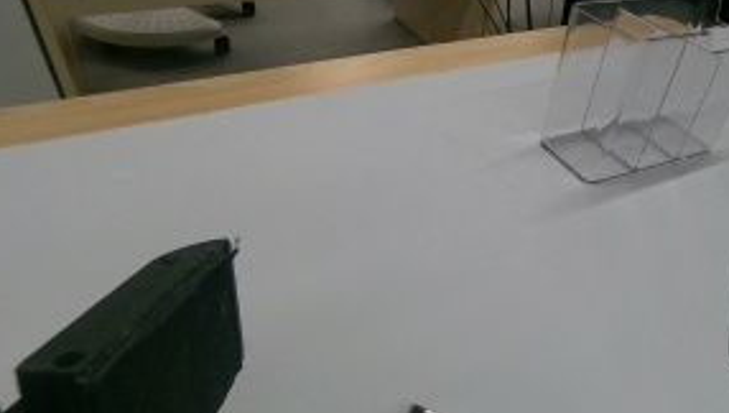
- Figure out the depth difference between pixel x=335, y=133 and the closer pixel x=562, y=363
(Unit: m)
- About 0.152 meters
- Figure out the depth difference between pixel x=355, y=307 and the closer pixel x=172, y=391
(Unit: m)
- About 0.196 meters
- Figure out the depth difference between pixel x=720, y=149 and the closer pixel x=429, y=358
(Unit: m)
- About 0.149 meters
- Based on this photo, what's the distance between pixel x=429, y=358 and pixel x=562, y=363? (Unit: m)
- About 0.062 meters
- Give me the direct distance from pixel x=335, y=133 to pixel x=475, y=172. (Unit: m)
- About 0.104 meters
- camera to pixel x=475, y=172 distance pls
(Unit: m)
- About 0.364 meters
- How far is pixel x=172, y=391 away from pixel x=355, y=307? (Unit: m)
- About 0.199 meters
